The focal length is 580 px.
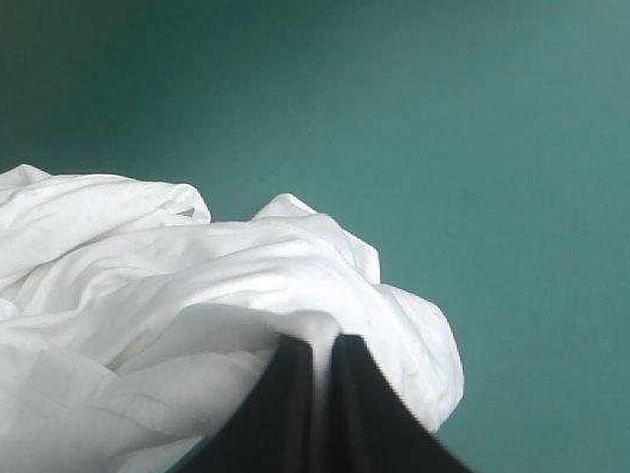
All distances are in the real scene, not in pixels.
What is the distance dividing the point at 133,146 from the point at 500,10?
0.302 meters

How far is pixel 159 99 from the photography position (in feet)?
1.274

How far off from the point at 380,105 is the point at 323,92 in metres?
0.042

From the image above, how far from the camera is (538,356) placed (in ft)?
1.279

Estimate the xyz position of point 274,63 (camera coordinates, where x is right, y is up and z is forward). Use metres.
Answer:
(-0.029, 0.123, 0.411)

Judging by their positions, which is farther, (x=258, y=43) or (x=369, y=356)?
(x=258, y=43)

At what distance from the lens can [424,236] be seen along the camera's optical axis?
0.397 m

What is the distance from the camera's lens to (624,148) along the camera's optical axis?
44.5 cm

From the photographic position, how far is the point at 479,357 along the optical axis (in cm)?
38.3

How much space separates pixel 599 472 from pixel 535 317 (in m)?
0.102

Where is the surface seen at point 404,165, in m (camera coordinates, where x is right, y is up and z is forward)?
(0.063, 0.050, 0.409)

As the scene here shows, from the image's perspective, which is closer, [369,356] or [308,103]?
[369,356]

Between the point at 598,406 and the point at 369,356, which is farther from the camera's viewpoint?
the point at 598,406

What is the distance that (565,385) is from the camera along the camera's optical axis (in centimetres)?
38.8

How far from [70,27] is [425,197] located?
0.872 feet

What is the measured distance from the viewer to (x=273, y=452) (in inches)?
3.04

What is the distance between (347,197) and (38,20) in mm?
236

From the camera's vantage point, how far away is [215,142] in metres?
0.388

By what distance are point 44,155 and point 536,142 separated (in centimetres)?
34.0

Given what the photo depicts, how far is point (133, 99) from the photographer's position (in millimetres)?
385

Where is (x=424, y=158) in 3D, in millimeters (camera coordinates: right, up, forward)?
(78, 55, 413)
